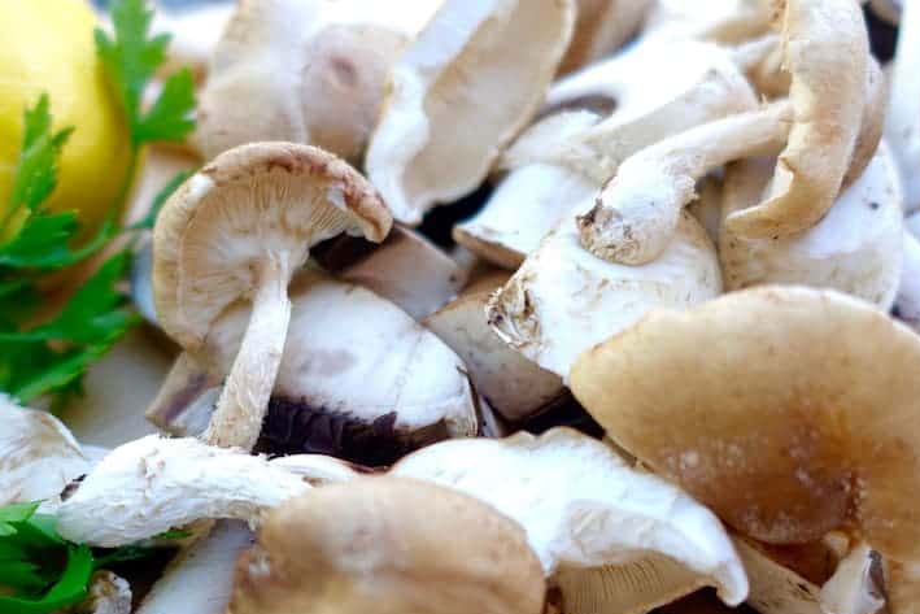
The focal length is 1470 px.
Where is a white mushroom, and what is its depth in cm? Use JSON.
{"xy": [592, 522], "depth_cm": 20.8}
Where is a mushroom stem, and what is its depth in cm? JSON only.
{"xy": [671, 183], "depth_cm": 23.2}
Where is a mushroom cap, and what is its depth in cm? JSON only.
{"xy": [792, 416], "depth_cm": 19.5}
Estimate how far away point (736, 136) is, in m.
0.238
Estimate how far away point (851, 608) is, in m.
0.216
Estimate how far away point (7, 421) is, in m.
0.245
